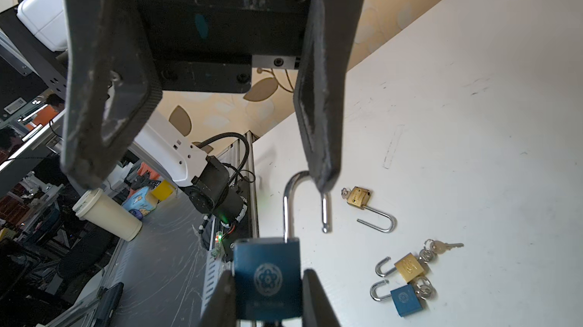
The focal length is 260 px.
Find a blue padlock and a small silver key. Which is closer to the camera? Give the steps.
Blue padlock: at (267, 261), depth ~ 8.5 cm
Small silver key: at (438, 246), depth ~ 29.8 cm
Compare the depths: 8.5 < 29.8
Closer to the camera: blue padlock
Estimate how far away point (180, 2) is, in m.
0.12
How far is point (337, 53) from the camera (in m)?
0.09
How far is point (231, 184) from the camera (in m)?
0.65
